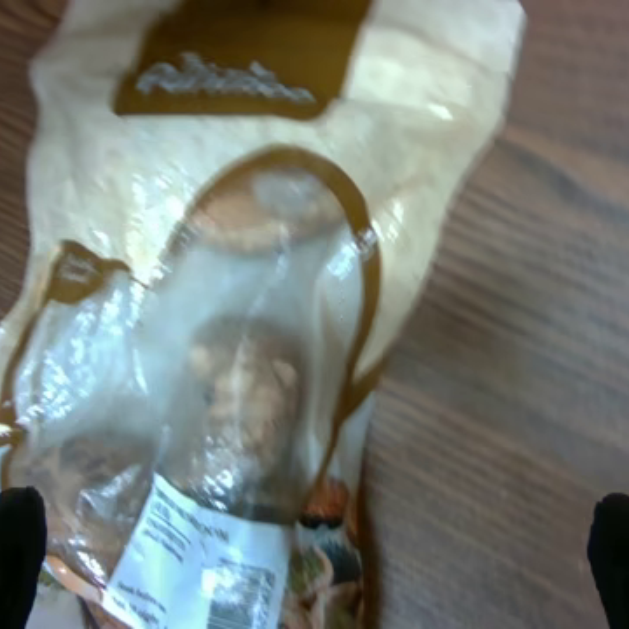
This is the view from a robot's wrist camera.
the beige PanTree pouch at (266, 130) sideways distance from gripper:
1.5 centimeters to the left
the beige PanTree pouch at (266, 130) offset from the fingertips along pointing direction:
8.7 centimeters
